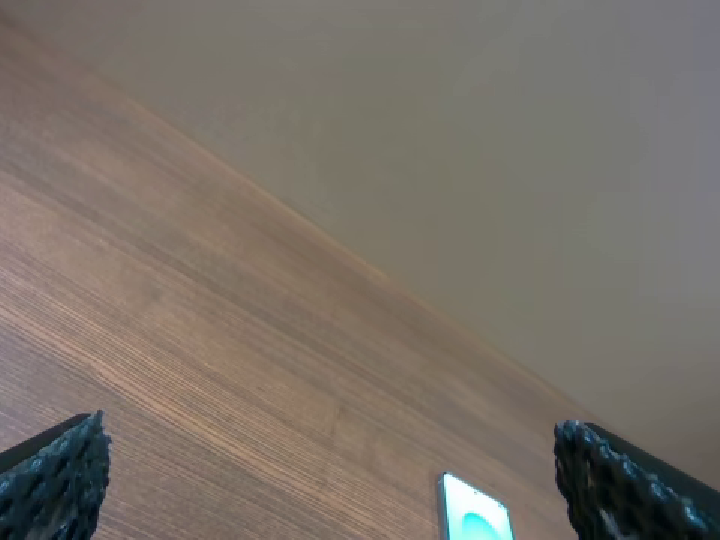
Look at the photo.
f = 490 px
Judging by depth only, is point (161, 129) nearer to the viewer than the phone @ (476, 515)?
No.

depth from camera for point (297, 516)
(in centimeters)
28.7 centimeters or so.

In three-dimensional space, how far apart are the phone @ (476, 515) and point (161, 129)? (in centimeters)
I'd say 50.9 centimeters.

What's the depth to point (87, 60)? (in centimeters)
That's 55.9 centimeters.

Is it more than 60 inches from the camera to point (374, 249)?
No.

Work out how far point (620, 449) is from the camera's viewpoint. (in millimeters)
About 84 millimeters.

